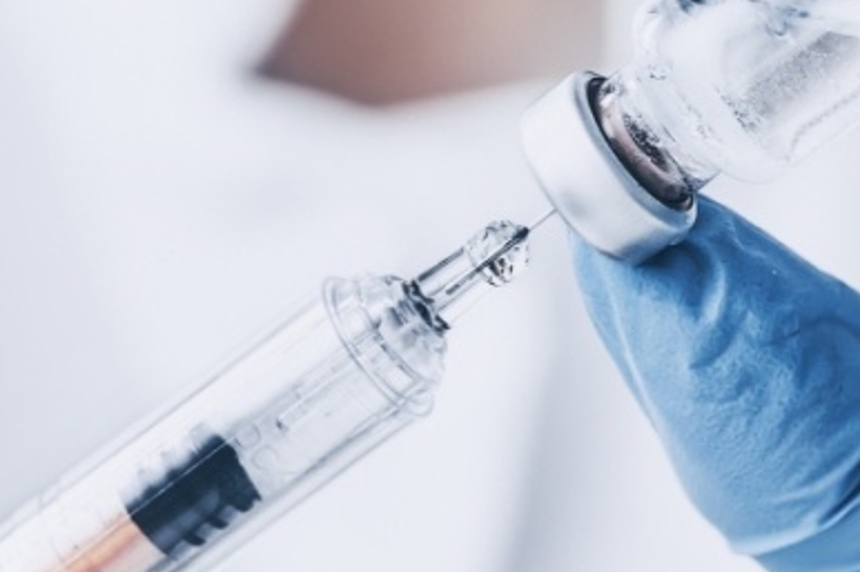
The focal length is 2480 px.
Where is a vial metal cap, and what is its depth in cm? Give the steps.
Location: (595, 176)
Opposite edges: (538, 101), (653, 252)
Apparent size = sqrt((653 - 538)^2 + (252 - 101)^2) = 190 px
True size ≈ 1.8 cm
Depth = focal length * true size / apparent size = 2480 * 1.8 / 190 = 23.5 cm
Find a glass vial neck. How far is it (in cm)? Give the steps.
Location: (647, 141)
Opposite edges: (602, 81), (691, 205)
Apparent size = sqrt((691 - 602)^2 + (205 - 81)^2) = 153 px
True size ≈ 1.5 cm
Depth = focal length * true size / apparent size = 2480 * 1.5 / 153 = 24.3 cm
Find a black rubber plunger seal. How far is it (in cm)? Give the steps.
Location: (194, 499)
Opposite edges: (145, 535), (241, 466)
Apparent size = sqrt((241 - 145)^2 + (535 - 466)^2) = 118 px
True size ≈ 1.2 cm
Depth = focal length * true size / apparent size = 2480 * 1.2 / 118 = 25.2 cm
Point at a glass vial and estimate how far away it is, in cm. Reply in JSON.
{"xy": [729, 74], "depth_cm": 23.2}
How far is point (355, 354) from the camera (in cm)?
25.2
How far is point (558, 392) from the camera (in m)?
0.330
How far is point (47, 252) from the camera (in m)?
0.321
